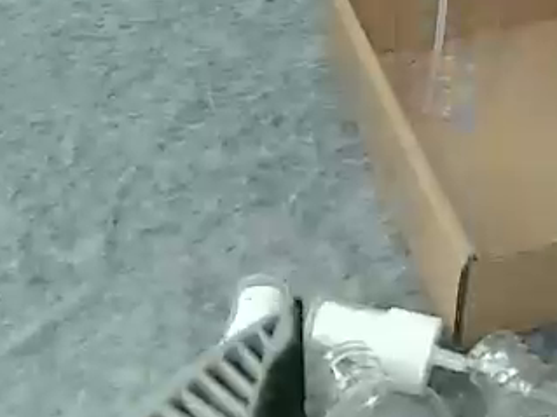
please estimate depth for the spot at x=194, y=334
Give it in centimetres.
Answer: 32.7 centimetres.
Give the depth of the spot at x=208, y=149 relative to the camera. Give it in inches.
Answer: 15.4 inches.
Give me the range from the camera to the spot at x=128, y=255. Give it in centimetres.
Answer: 35.5 centimetres.
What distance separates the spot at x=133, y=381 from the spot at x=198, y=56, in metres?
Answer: 0.189 metres.
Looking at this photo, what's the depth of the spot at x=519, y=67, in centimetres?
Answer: 39.8 centimetres.
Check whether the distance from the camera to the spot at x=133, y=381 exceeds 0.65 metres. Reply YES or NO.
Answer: NO.
